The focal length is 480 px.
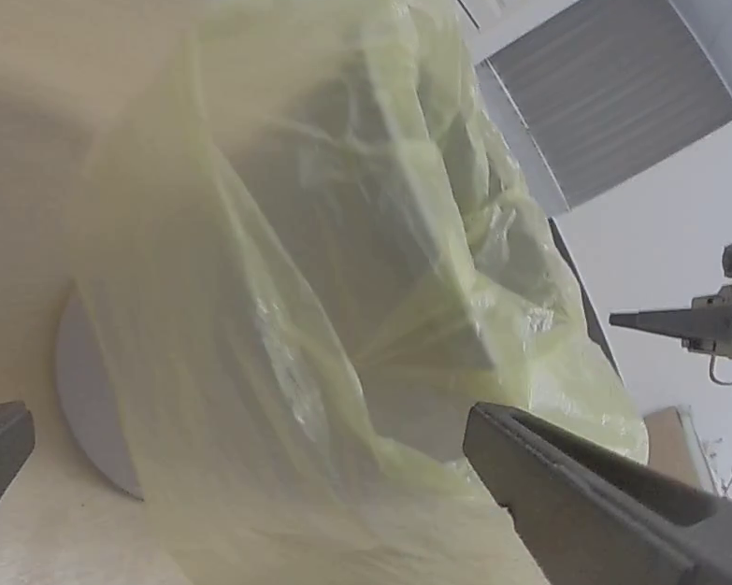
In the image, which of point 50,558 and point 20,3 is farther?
point 20,3

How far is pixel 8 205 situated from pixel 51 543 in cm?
20.0

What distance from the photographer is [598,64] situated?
549.1cm

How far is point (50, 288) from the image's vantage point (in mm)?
257

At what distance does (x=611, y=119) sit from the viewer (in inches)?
213.68

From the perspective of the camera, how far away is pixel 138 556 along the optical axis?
254mm

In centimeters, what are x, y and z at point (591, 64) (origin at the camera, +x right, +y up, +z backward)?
(296.0, 267.5, -553.8)

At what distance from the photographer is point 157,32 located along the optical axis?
0.436m

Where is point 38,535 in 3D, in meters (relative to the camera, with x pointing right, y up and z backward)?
(-0.157, -0.136, -0.207)

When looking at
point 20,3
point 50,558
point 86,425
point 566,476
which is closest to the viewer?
point 566,476

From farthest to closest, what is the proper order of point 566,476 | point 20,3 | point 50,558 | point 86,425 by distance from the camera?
point 20,3 → point 86,425 → point 50,558 → point 566,476

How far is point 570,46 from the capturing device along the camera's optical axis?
217.66 inches

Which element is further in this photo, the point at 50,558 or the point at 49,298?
the point at 49,298

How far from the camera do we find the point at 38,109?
280 millimetres

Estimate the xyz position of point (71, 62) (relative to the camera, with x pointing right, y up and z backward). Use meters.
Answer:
(-0.241, 0.186, -0.319)

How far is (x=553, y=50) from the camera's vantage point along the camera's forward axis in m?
5.656

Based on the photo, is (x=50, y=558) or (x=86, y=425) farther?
(x=86, y=425)

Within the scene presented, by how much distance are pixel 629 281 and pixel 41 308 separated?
2.950m

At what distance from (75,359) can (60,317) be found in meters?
0.030

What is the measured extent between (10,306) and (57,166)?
115mm

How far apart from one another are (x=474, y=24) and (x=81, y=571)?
1.098m

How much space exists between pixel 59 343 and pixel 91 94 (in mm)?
217

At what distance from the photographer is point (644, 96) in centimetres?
499.7
